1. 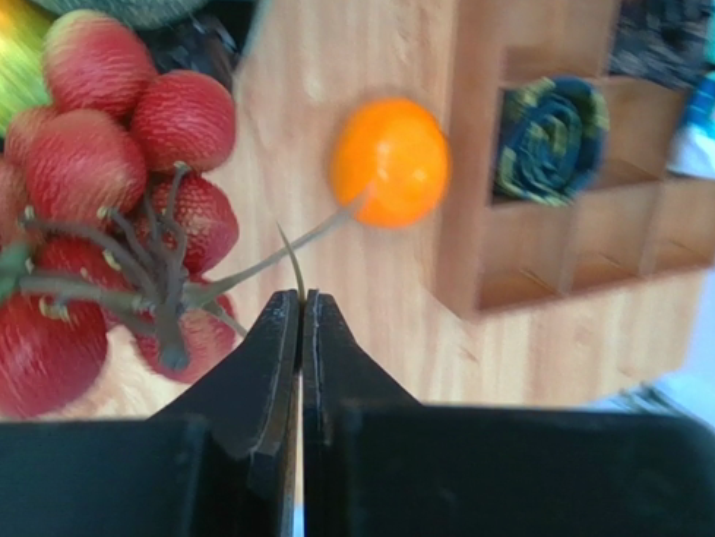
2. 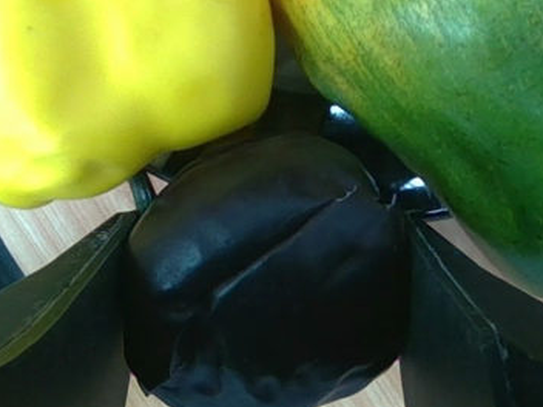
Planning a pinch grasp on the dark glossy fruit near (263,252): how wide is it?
56 millimeters
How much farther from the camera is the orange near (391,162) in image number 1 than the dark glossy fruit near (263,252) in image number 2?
271 millimeters
